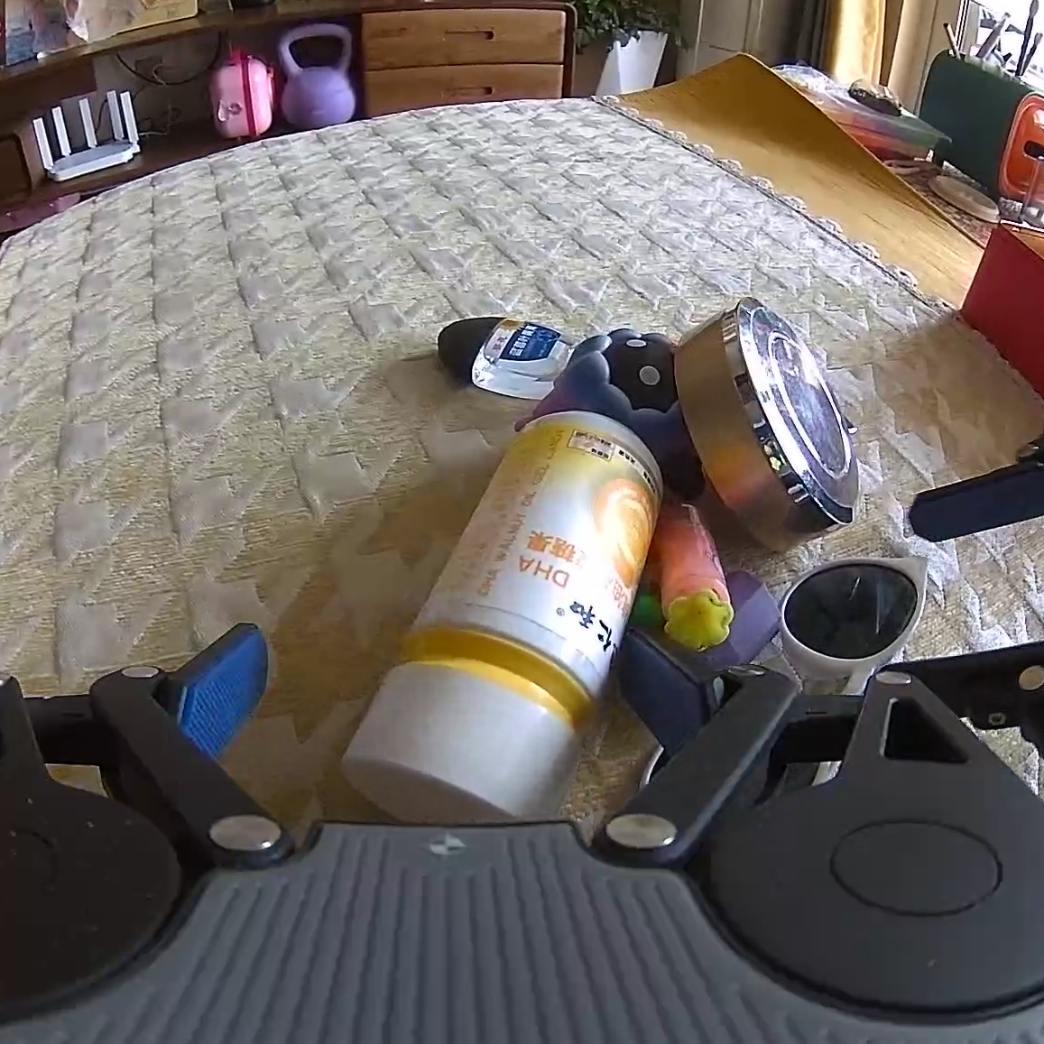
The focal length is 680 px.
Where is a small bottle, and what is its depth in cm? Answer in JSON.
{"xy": [474, 728], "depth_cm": 11.1}
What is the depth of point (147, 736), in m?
0.075
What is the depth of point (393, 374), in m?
0.255
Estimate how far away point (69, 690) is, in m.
0.159
